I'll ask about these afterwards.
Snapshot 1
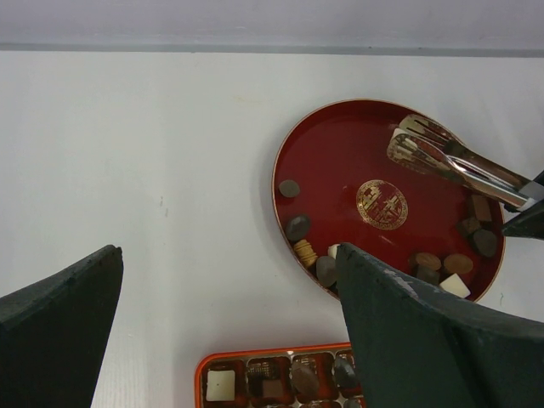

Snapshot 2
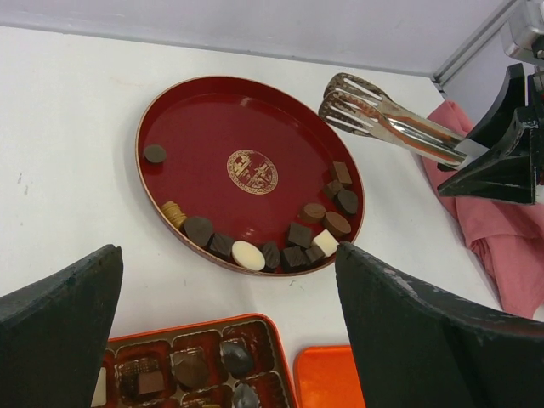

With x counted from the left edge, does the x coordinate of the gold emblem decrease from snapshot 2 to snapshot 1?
No
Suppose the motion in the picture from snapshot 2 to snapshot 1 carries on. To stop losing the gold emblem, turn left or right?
Right
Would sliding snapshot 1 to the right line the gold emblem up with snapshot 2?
No
